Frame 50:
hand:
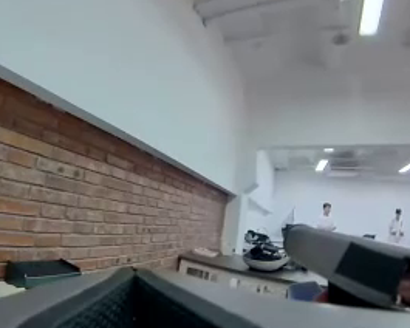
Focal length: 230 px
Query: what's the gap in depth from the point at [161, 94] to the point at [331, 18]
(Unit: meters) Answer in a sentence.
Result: With the point at [161, 94] set to zero depth, the point at [331, 18] sits at 1.01 m.
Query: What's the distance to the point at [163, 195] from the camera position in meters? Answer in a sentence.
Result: From the lens, the point at [163, 195] is about 1.63 m away.
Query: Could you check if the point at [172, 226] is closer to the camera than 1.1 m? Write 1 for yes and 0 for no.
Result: 0
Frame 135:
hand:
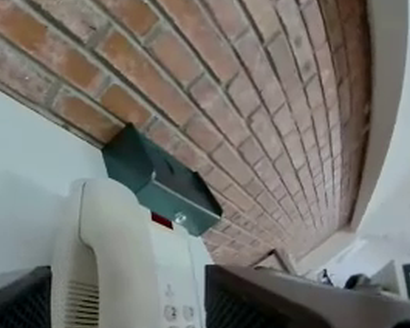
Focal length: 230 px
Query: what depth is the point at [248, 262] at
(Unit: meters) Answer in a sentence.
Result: The distance from the camera to the point at [248, 262] is 1.49 m.
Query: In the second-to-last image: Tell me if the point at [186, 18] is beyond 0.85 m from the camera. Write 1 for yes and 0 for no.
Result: 1
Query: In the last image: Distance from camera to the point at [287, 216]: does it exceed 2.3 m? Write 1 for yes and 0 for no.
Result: 0
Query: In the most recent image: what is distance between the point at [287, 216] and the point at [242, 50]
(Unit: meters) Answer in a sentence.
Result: Taking depth into account, the point at [287, 216] and the point at [242, 50] are 0.98 m apart.
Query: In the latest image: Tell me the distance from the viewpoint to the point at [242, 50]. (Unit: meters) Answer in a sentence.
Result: The distance from the camera to the point at [242, 50] comes out to 0.43 m.
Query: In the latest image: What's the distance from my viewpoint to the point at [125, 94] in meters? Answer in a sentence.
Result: The camera sees the point at [125, 94] at a depth of 0.36 m.
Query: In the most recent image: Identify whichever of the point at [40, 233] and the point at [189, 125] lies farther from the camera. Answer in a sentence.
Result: Between the point at [189, 125] and the point at [40, 233], the one that lies farther from the camera is the point at [189, 125].
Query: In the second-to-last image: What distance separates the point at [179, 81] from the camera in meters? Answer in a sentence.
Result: Seen from the camera, the point at [179, 81] lies at a depth of 1.53 m.
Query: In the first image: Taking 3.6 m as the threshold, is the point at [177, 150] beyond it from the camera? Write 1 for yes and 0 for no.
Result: 0
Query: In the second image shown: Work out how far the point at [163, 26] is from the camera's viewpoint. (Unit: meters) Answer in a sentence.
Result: The camera sees the point at [163, 26] at a depth of 0.33 m.
